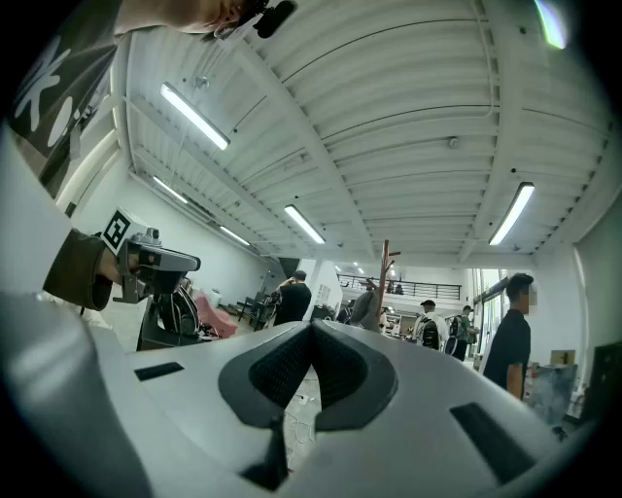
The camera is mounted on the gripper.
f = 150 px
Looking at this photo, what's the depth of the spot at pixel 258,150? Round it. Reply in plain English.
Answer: The spot at pixel 258,150 sits 1.8 meters from the camera.
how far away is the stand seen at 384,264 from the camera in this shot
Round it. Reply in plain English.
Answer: The camera is separated from the stand seen at 384,264 by 0.8 meters.
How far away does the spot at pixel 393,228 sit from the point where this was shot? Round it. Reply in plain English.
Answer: The distance from the camera to the spot at pixel 393,228 is 2.5 meters.
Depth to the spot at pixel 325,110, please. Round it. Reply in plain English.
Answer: The distance between the lens and the spot at pixel 325,110 is 1.1 meters.
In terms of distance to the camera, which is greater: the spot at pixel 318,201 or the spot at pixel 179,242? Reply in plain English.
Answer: Checking the spot at pixel 318,201 against the spot at pixel 179,242, the farther from the camera turns out to be the spot at pixel 179,242.
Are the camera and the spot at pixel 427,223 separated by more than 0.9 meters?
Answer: yes
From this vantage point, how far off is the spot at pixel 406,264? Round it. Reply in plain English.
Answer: In this image, the depth of the spot at pixel 406,264 is roughly 3.0 meters.
